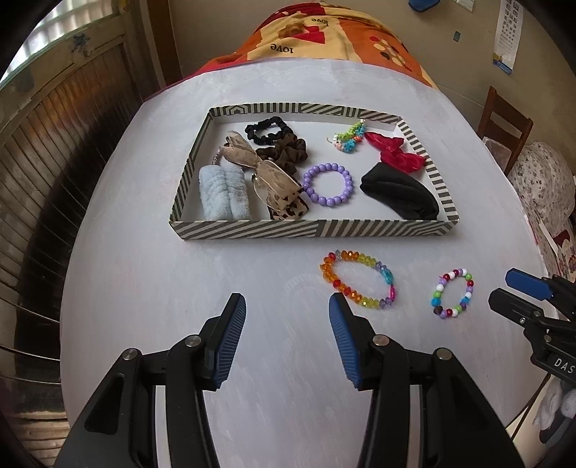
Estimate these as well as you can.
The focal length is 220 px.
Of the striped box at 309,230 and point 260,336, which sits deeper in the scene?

Of the striped box at 309,230 and point 260,336, the one sitting further away is the striped box at 309,230.

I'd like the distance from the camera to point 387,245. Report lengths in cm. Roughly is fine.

The range from the camera to point 387,245 is 23 cm.

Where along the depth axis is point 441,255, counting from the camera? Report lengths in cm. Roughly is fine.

Point 441,255 has a depth from the camera of 23 cm.

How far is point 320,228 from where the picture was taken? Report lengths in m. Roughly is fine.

The distance from the camera to point 320,228 is 0.21 m.

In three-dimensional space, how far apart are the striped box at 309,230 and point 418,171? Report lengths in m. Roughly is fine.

The actual distance between the striped box at 309,230 and point 418,171 is close to 0.21 m.

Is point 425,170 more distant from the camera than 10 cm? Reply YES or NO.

YES.

